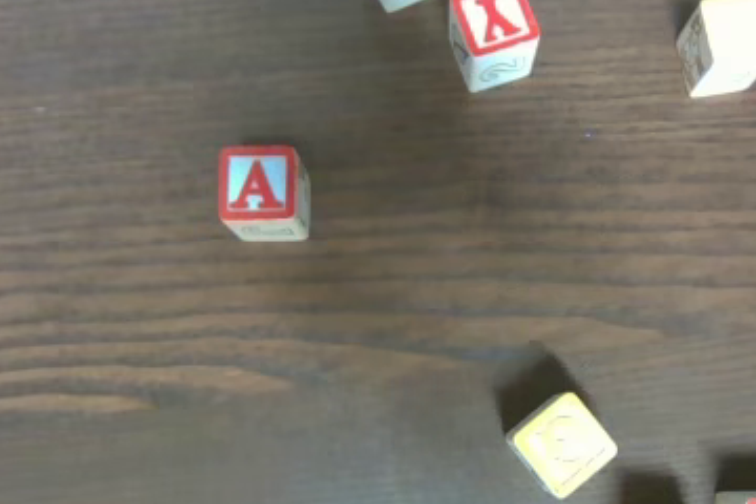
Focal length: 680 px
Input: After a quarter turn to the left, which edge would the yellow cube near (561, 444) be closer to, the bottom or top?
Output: top
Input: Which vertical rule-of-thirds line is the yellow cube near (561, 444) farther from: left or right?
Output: left
